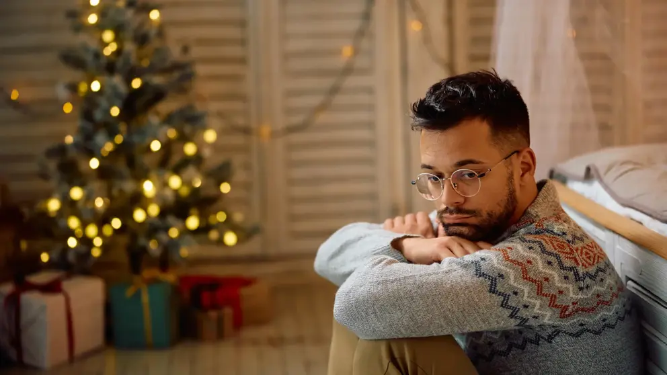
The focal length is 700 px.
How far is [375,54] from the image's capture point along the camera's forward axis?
329cm

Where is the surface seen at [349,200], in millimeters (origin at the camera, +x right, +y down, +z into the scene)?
(76, 63, 3381)

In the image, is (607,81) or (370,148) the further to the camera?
(370,148)

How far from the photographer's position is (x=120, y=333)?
273 centimetres

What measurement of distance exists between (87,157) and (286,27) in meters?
1.09

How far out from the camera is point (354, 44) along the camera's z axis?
3.28 m

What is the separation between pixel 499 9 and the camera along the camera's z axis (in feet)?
7.26

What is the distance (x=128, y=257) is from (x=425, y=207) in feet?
4.44

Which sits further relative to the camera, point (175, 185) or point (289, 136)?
point (289, 136)

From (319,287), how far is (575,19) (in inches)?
72.5

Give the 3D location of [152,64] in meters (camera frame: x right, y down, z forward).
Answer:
(-0.70, -0.48, 2.74)

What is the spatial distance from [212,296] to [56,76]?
1.23 m

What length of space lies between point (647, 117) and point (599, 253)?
914mm

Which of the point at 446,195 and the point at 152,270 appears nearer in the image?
the point at 446,195

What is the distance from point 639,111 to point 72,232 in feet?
6.65

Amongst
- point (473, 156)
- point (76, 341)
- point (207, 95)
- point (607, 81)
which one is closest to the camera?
point (473, 156)

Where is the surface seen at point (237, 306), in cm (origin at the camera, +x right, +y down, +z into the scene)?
(-39, 49, 287)

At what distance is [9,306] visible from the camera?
8.35 ft

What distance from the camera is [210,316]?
276 centimetres

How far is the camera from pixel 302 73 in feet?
10.8

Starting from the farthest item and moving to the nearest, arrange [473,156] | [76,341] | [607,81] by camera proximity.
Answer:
[76,341] → [607,81] → [473,156]

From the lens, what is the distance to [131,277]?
288 centimetres

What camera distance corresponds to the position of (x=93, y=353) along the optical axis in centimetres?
268
